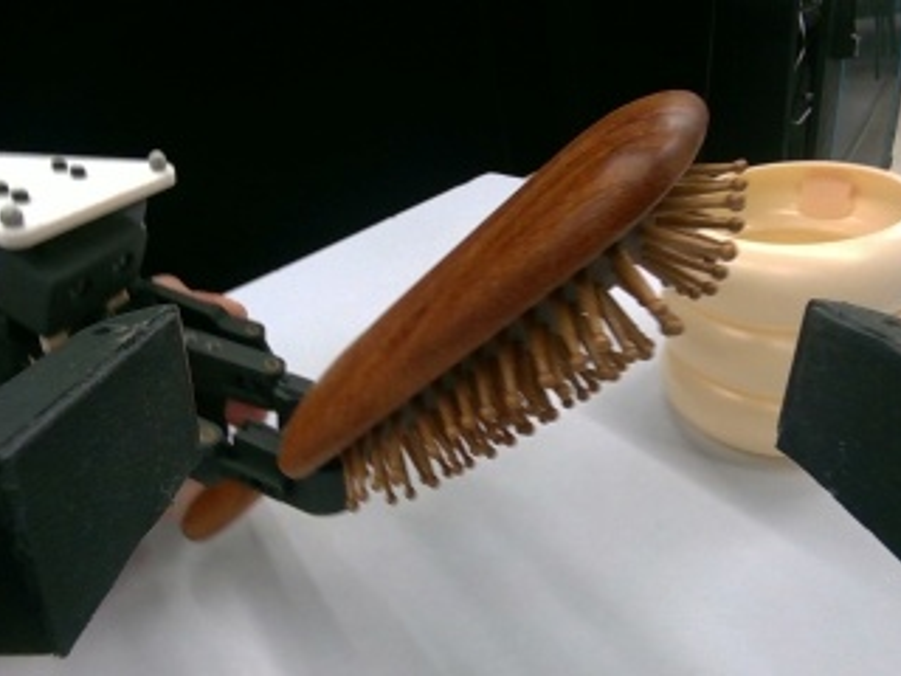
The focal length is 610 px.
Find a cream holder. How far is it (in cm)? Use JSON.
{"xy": [815, 252], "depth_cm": 20.8}
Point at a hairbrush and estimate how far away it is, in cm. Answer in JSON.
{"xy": [471, 316], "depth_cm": 12.2}
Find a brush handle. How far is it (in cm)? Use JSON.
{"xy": [618, 187], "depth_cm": 11.0}
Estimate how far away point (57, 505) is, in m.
0.063
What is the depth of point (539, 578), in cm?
23.8
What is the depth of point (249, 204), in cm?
122.0
